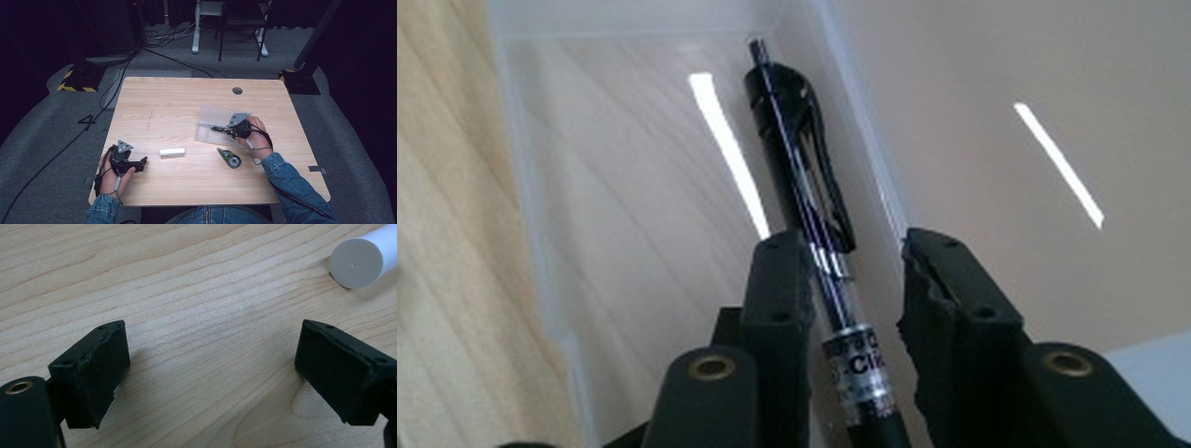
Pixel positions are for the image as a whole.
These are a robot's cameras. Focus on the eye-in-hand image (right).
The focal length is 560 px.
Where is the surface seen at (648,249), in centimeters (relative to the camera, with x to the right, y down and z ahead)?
(-3.2, 0.6, 12.3)

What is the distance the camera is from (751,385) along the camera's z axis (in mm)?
64

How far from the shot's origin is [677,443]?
2.19 inches

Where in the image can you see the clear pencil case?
(1161,82)

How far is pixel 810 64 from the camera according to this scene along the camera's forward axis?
14.2 cm

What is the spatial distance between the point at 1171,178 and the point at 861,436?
0.15 m

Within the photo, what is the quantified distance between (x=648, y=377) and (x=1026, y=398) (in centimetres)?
7.7

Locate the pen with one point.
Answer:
(817, 209)

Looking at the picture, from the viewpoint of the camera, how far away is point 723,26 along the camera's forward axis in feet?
0.49

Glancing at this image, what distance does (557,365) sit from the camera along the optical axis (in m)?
0.11

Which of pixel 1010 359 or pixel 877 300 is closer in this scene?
pixel 1010 359

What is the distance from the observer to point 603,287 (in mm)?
117

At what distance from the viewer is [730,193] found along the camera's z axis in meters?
0.13

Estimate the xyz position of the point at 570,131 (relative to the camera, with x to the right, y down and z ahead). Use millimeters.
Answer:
(-50, -21, 127)

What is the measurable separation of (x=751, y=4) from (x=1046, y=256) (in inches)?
4.21

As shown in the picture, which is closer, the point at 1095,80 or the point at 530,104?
the point at 530,104

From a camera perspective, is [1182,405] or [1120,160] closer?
[1182,405]

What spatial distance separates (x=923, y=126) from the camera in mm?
159

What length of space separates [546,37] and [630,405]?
8.8 centimetres
